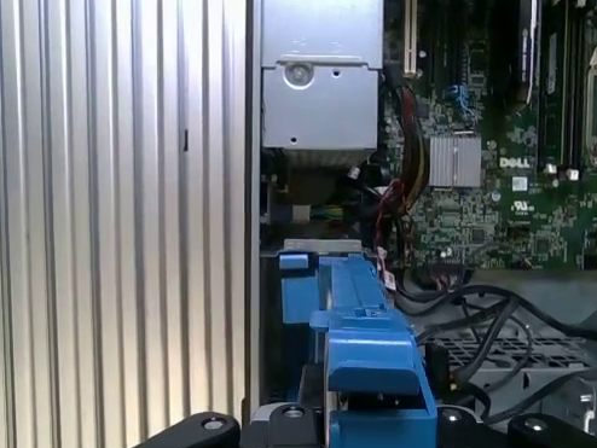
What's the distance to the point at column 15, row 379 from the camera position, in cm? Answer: 42.8 cm.
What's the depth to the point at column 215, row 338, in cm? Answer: 43.3 cm.
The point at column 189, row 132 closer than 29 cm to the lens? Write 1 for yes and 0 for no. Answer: 0
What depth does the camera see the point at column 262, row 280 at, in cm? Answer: 27.1 cm.
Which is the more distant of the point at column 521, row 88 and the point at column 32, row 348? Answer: The point at column 32, row 348.
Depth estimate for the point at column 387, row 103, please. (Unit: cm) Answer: 38.0 cm.
